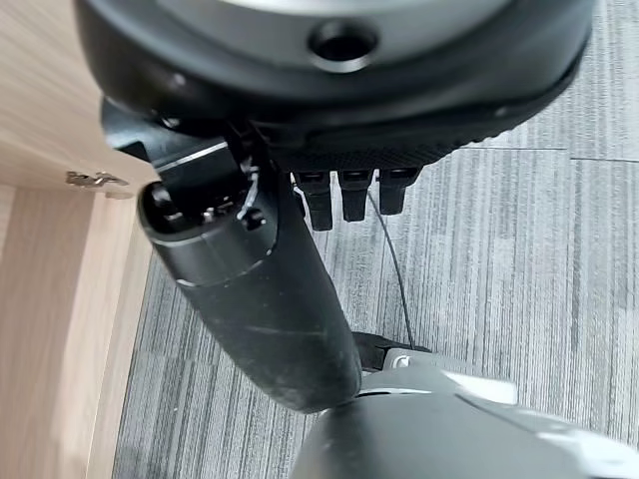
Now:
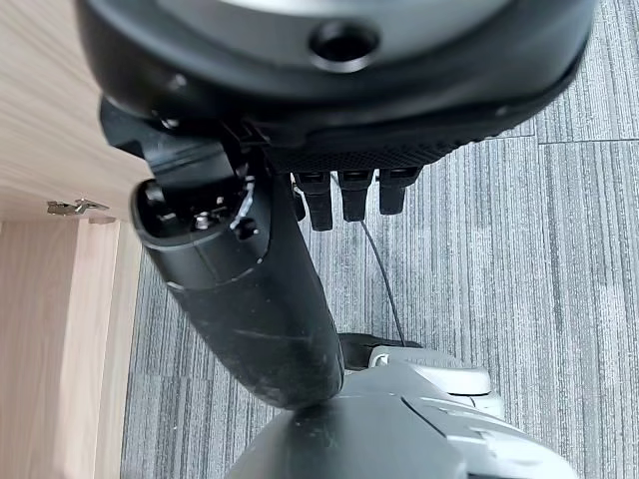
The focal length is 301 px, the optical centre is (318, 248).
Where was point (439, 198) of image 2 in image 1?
[464, 204]
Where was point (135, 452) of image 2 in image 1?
[133, 429]
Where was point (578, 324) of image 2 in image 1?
[594, 346]
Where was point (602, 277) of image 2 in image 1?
[622, 301]
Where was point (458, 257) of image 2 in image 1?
[478, 267]
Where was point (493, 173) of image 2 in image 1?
[521, 184]
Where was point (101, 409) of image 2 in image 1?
[103, 384]
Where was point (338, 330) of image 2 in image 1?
[351, 328]
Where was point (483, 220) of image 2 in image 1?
[507, 231]
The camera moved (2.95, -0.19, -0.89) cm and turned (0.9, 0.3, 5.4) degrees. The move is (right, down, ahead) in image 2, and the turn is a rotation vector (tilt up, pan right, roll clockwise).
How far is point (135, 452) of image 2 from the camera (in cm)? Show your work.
Same point in image 1: (133, 429)
Lens distortion: small
With the camera's turn undone = (133, 429) rotated by (-0.9, -0.3, -5.4) degrees = (147, 453)
Shift in x = 147 - 135 = 12 px
Pixels from centre = 147 - 318 = -171 px
Depth = (focal length × move right - pixels from centre × move ahead) / shift = (301 × 2.95 - (-171) × (-0.89)) / 12 = (887.95 - 152.19) / 12 = 735.76 / 12 = 61.3 cm
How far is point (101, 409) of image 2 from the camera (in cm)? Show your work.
Same point in image 1: (103, 384)
Lens distortion: small
With the camera's turn undone = (103, 384) rotated by (-0.9, -0.3, -5.4) degrees = (113, 410)
Shift in x = 113 - 101 = 12 px
Pixels from centre = 113 - 318 = -205 px
Depth = (focal length × move right - pixels from centre × move ahead) / shift = (301 × 2.95 - (-205) × (-0.89)) / 12 = (887.95 - 182.45) / 12 = 705.5 / 12 = 58.8 cm
